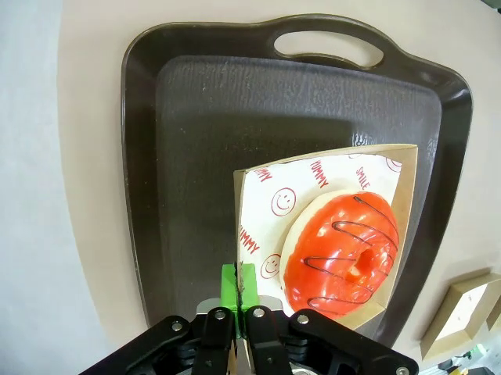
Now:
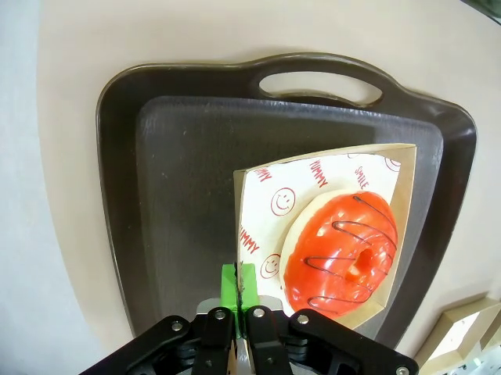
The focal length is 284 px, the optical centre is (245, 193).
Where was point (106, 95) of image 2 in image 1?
[131, 55]
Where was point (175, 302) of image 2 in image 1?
[188, 267]
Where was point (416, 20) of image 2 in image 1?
out of view
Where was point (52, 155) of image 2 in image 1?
[71, 113]
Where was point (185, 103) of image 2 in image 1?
[204, 61]
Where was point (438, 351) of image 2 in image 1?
[446, 331]
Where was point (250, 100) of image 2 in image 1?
[265, 59]
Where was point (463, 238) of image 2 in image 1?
[467, 206]
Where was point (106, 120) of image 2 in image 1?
[129, 75]
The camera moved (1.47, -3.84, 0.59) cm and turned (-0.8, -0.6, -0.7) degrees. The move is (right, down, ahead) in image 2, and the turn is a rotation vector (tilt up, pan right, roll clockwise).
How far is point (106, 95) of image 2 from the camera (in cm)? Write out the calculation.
In image 1: (131, 55)
Lens distortion: too large to triangulate
Depth ≈ 16.5 cm
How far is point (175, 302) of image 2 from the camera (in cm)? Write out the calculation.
In image 1: (188, 267)
Lens distortion: too large to triangulate
Depth ≈ 24.4 cm
